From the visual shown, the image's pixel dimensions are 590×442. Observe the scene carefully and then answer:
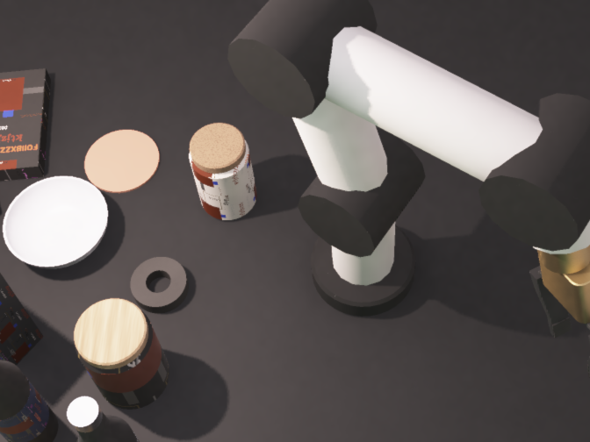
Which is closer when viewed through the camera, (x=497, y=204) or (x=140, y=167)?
(x=497, y=204)

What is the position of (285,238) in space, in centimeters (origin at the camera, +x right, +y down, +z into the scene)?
(-1.2, 2.3, 130.0)

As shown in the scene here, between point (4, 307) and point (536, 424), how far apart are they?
0.628 metres

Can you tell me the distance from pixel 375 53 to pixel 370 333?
0.430 metres

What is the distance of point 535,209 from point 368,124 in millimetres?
205

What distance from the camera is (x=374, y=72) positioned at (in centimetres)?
90.3

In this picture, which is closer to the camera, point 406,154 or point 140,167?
point 406,154

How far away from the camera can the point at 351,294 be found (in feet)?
3.980

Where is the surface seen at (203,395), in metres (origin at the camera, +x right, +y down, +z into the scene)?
(-0.110, 0.209, 1.196)

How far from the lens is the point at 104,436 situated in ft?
3.220

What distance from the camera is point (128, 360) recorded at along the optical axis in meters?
1.085

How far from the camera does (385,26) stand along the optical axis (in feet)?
4.842

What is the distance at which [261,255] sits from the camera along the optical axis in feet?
4.231

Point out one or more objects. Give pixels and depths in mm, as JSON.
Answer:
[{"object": "bowl", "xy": [55, 222], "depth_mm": 1332}, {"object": "jar", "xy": [121, 353], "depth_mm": 1083}, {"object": "bottle", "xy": [4, 395], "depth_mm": 1046}]

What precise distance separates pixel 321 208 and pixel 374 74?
8.27 inches

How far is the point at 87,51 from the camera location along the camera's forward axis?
148.9 cm

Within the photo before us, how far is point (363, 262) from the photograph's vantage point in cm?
116.9
